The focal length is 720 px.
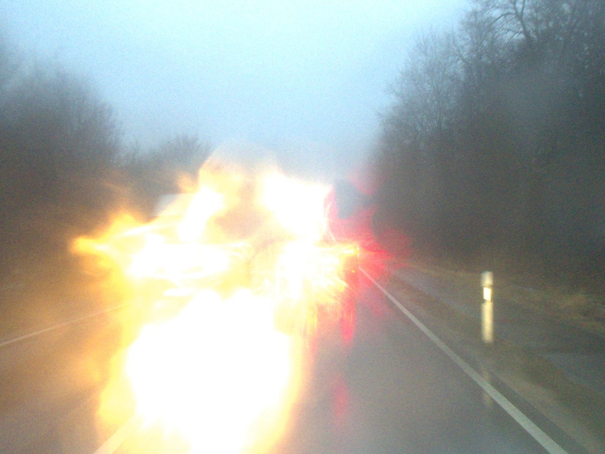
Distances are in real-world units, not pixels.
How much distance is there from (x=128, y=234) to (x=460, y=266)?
26.8 m

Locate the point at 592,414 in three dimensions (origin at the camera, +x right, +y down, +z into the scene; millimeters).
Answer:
(2683, 1649, 6487)

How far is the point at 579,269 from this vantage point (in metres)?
28.5

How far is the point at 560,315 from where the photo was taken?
1578 centimetres

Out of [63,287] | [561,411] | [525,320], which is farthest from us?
[63,287]

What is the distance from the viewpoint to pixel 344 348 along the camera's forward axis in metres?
21.0

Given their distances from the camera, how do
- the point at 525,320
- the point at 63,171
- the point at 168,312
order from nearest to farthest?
the point at 525,320, the point at 168,312, the point at 63,171

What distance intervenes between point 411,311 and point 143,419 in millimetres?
9924

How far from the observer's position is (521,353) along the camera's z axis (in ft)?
33.5

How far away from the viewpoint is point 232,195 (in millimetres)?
18838

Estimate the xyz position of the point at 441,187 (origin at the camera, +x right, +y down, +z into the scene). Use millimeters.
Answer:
(11916, -3214, 61253)

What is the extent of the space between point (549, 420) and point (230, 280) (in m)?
11.5

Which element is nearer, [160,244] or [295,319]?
[160,244]

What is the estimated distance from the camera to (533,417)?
6.21 m

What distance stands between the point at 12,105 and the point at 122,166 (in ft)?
33.3

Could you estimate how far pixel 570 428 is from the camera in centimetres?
621

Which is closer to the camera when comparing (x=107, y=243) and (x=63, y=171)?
(x=63, y=171)

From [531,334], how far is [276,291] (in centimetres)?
1126

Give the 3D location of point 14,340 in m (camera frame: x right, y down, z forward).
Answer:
(-4.58, 1.72, 11.76)

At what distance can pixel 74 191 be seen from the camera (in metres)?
25.6

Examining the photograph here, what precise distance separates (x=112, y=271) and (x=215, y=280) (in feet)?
55.4

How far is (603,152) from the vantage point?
81.7ft
